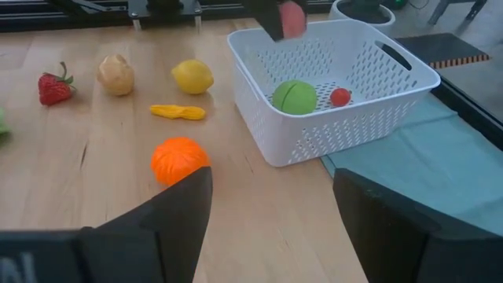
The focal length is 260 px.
Prompt: Taking the strawberry located at (55, 87) as the reference point, is the lemon to the right or to the left in the picture? Return JSON.
Response: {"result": "right"}

Prompt: If the green ball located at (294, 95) were moved to the right, would it end up farther from the gripper? Return JSON.
Response: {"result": true}

Prompt: Down or up — which way should the gripper shift in the frame to retreat from the lemon? Return JSON.
Response: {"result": "down"}

Prompt: If the gripper travels 4 in the way it's pointing, do its fingertips pass the point level with the green ball? Return JSON.
Response: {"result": false}

